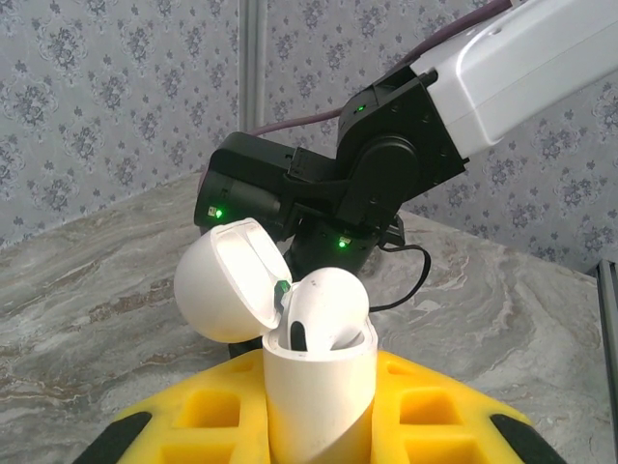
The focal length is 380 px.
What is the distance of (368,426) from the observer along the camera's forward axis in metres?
0.066

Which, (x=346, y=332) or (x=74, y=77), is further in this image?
(x=74, y=77)

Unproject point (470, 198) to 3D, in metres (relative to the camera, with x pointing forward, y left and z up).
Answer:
(0.697, -0.290, 0.063)

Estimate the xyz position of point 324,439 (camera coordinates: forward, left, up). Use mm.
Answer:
(63, -2, -35)

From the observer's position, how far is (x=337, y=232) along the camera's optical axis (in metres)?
0.248

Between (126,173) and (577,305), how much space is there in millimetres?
724

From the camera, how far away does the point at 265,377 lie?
69mm

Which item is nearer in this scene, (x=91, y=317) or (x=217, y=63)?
(x=91, y=317)

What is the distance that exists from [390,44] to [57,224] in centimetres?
61.8

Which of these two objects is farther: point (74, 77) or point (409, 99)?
point (74, 77)

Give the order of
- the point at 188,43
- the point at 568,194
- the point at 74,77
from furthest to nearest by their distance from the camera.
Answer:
1. the point at 188,43
2. the point at 568,194
3. the point at 74,77

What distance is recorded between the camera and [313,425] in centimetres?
6.3

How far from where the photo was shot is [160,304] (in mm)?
438

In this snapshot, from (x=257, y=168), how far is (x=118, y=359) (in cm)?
26.1

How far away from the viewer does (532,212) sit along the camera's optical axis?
2.140 feet

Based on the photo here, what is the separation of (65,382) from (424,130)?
372 mm

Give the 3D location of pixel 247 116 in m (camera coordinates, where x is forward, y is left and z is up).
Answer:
(0.849, 0.148, 0.260)

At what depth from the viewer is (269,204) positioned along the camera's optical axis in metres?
0.247

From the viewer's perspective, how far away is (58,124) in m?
0.523

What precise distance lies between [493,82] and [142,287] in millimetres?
426

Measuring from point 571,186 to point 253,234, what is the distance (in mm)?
684

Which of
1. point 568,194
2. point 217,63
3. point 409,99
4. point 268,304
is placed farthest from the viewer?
point 217,63

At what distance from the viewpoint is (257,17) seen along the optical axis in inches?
29.48
